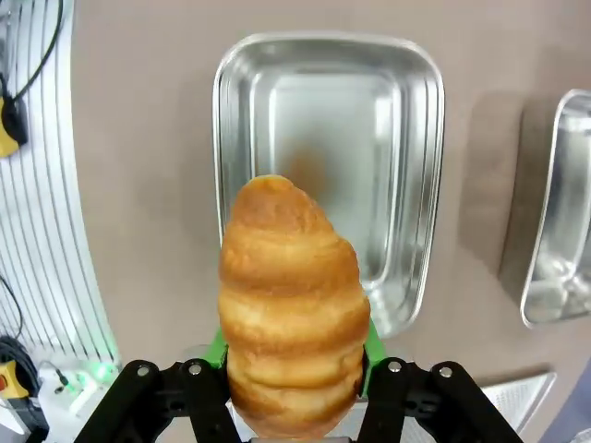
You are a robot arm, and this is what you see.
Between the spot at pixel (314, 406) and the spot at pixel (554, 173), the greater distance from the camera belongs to the spot at pixel (554, 173).
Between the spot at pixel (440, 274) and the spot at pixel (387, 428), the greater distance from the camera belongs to the spot at pixel (440, 274).
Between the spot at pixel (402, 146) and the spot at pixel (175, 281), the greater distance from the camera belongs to the spot at pixel (175, 281).
